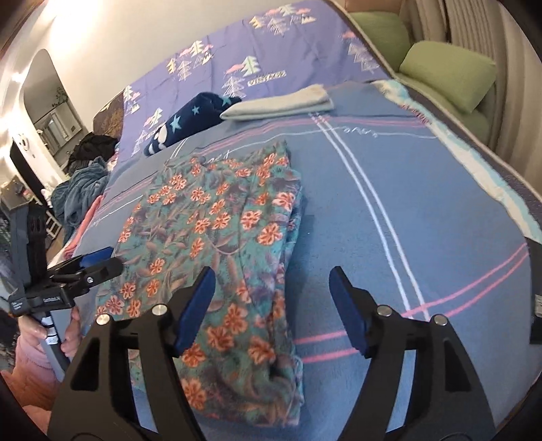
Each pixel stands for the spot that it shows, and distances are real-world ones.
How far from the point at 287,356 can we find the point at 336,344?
0.118ft

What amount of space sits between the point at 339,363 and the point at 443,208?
0.20 m

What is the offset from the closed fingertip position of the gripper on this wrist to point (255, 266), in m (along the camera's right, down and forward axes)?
(-0.011, -0.004, 0.001)

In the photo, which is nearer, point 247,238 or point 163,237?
point 247,238

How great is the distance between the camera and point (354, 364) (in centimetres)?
10.0

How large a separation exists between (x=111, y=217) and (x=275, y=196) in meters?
0.38

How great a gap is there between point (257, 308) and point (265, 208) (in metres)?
0.08

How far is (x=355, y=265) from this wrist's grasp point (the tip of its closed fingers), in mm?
67

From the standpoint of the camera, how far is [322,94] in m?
0.34

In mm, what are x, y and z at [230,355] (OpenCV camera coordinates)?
(-24, 80, 98)

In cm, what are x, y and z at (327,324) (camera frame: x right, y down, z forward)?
(3.8, 7.3, 12.3)

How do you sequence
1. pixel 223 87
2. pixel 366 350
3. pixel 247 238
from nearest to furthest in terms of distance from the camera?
pixel 366 350 < pixel 247 238 < pixel 223 87

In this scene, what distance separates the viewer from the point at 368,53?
664mm

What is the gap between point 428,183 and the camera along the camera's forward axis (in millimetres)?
207

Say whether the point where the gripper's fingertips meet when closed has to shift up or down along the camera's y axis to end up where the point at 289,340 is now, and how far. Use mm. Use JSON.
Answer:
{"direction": "down", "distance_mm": 39}

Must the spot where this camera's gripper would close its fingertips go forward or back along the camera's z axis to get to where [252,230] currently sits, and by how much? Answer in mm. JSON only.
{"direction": "forward", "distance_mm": 21}

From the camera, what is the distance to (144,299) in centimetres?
14.9

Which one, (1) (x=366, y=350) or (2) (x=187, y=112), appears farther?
(2) (x=187, y=112)

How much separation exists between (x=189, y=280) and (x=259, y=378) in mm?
89

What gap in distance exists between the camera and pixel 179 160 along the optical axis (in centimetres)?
29.3

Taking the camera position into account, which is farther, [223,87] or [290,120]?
[223,87]

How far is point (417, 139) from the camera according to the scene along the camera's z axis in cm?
28.6

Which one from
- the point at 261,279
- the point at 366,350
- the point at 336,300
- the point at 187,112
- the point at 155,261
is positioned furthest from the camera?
the point at 187,112

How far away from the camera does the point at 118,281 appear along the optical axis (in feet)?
0.53

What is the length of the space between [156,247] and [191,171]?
121 millimetres

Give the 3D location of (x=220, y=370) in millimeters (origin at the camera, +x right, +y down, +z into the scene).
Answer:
(-29, 89, 92)

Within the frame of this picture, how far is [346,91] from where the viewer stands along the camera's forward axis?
46.6cm
